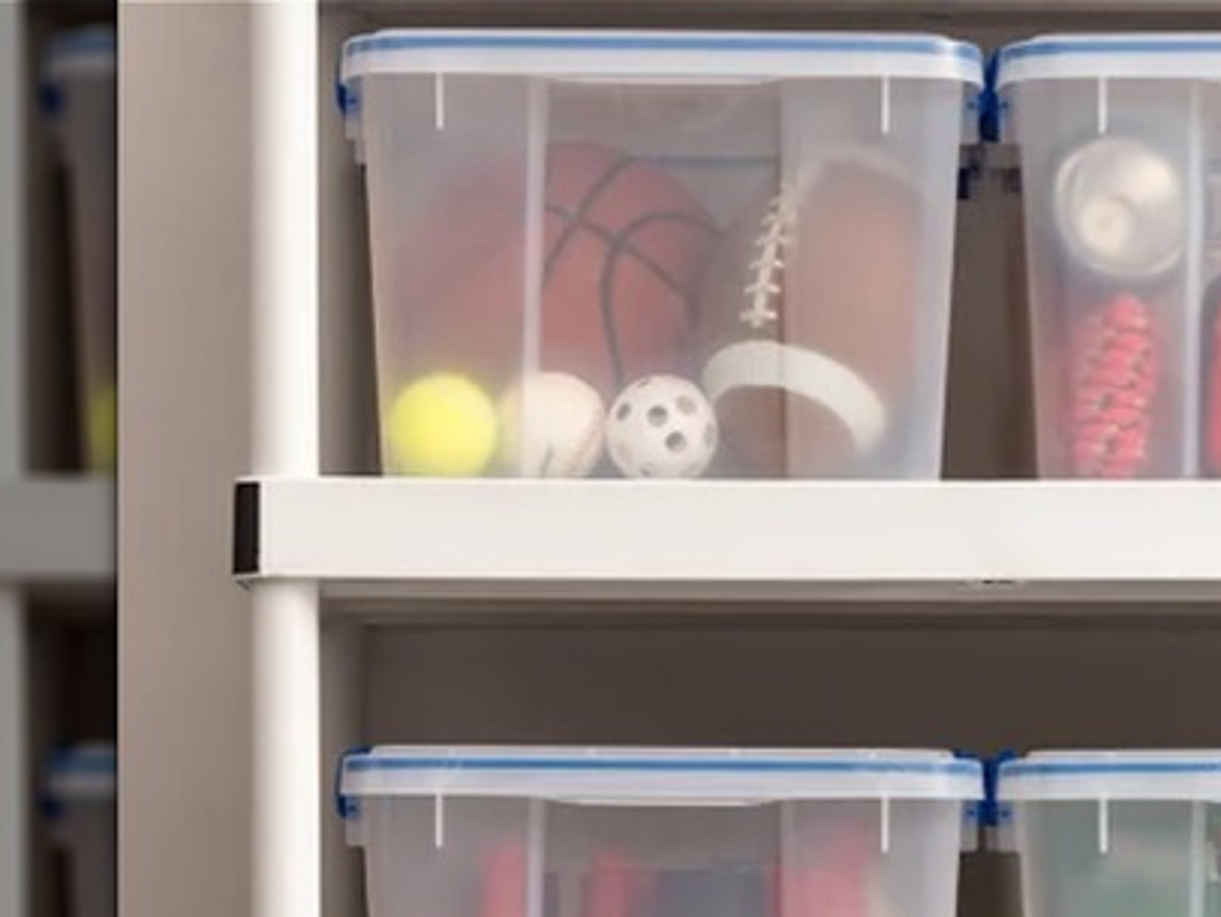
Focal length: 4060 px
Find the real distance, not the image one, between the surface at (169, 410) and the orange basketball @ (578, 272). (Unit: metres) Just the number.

0.46

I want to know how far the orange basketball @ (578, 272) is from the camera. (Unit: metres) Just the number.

2.64

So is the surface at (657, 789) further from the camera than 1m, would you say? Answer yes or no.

Yes

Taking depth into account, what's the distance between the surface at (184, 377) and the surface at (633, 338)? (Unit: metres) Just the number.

0.47

